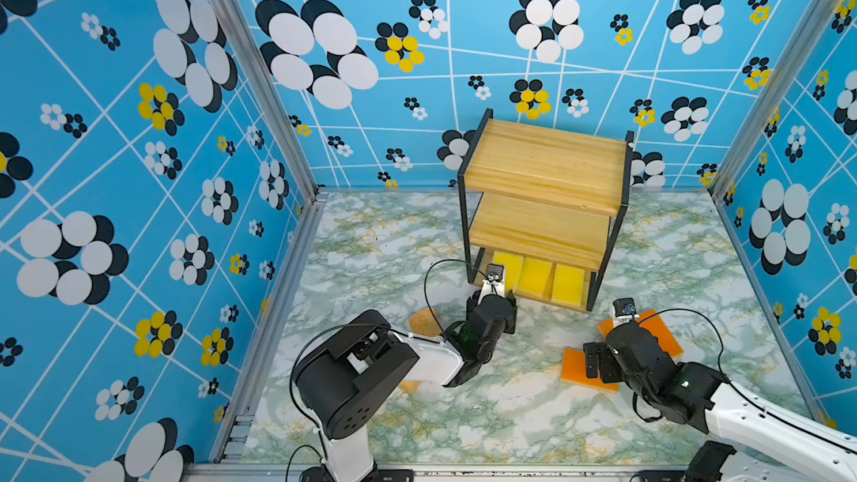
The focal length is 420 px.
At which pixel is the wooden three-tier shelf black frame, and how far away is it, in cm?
(528, 192), 75.2 cm
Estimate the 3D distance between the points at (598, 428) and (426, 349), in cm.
44.4
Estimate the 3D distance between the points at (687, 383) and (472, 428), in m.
0.43
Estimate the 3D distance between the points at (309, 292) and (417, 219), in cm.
32.8
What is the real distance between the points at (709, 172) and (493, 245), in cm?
73.6
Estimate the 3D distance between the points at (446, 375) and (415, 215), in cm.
59.7
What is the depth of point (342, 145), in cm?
115.6
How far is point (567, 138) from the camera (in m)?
0.84
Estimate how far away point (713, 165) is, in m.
1.20
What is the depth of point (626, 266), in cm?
106.5
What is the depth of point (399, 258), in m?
1.08
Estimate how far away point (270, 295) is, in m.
1.07
